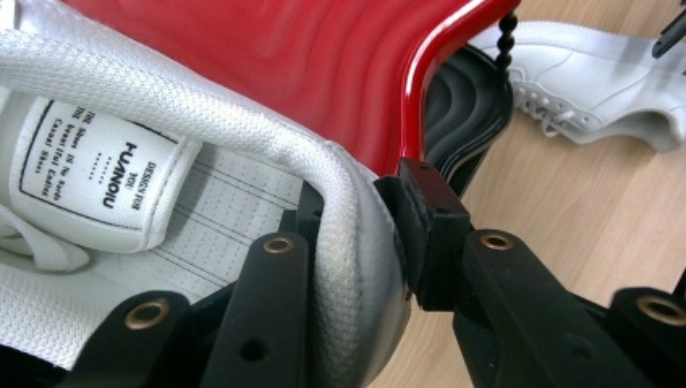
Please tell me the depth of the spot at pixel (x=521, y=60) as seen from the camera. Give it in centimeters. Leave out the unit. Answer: 41.5
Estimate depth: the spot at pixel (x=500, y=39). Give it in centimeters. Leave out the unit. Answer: 34.2
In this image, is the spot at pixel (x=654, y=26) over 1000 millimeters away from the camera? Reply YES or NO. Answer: NO.
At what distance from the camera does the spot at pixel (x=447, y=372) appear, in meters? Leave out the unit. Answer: 0.444
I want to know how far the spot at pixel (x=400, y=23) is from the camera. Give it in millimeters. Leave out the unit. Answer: 222
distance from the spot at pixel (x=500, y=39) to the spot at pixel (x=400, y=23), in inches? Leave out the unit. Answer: 6.9
